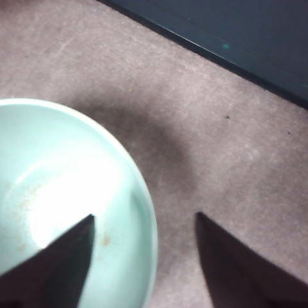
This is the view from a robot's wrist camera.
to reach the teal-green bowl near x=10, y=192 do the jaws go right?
No
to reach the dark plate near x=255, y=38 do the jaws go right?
Yes
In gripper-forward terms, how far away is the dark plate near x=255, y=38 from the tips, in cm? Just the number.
7.5
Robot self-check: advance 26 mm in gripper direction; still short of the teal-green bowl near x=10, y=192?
Yes
